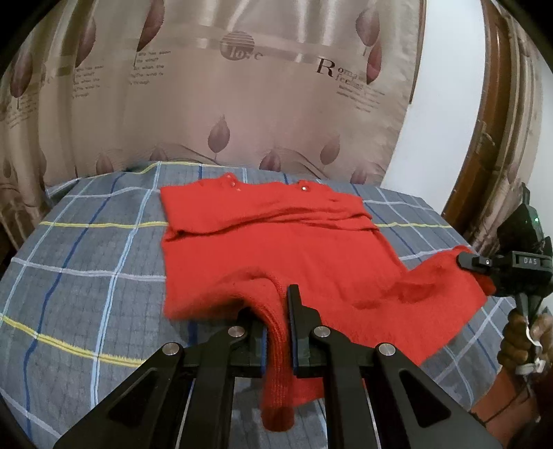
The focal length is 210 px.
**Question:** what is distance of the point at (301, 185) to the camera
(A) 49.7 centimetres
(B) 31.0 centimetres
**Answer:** (A) 49.7 centimetres

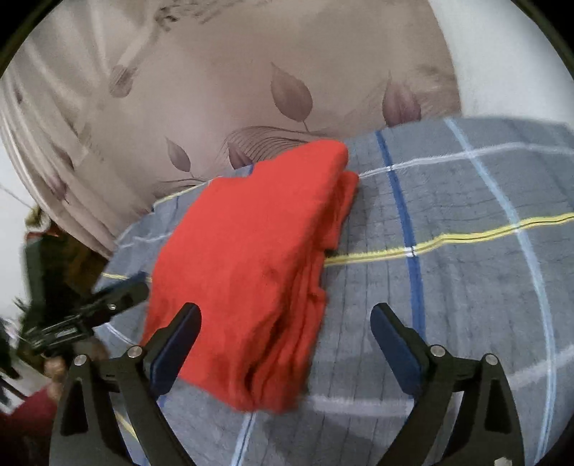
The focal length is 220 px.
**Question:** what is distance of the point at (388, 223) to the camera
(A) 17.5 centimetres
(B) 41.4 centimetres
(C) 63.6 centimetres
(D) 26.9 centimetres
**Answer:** (A) 17.5 centimetres

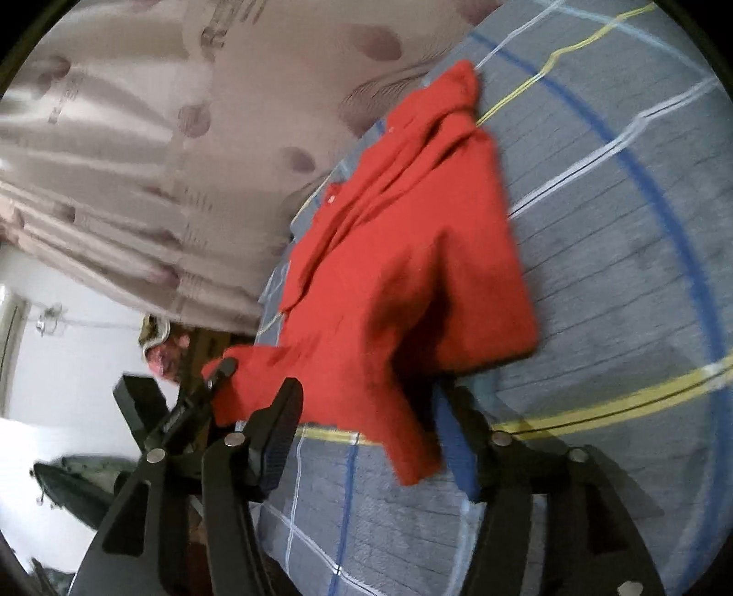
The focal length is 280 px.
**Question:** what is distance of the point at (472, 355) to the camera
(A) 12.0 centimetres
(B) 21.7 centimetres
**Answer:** (A) 12.0 centimetres

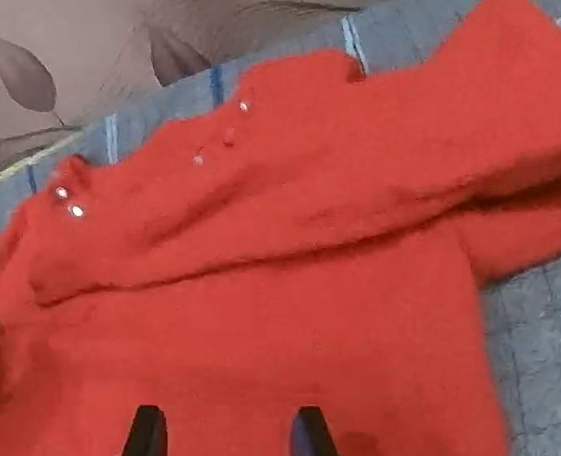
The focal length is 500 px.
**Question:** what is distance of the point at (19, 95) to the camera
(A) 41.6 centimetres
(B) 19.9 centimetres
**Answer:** (A) 41.6 centimetres

